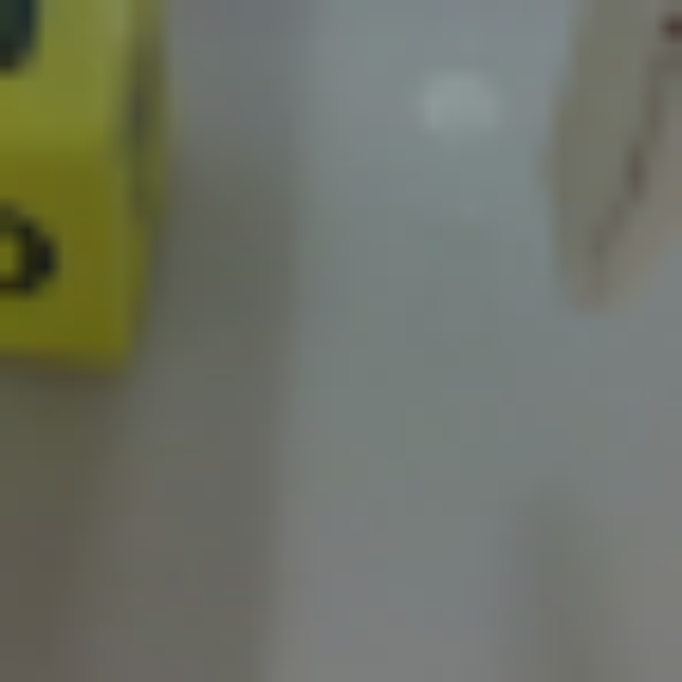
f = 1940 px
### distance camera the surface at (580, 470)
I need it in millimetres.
roughly 194 mm

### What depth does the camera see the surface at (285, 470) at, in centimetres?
roughly 19.3 cm

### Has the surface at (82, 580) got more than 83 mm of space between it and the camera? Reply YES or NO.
YES

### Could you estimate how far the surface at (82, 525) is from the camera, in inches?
roughly 7.4 in

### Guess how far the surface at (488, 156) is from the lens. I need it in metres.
roughly 0.219 m

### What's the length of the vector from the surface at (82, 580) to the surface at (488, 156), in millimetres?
roughly 69 mm

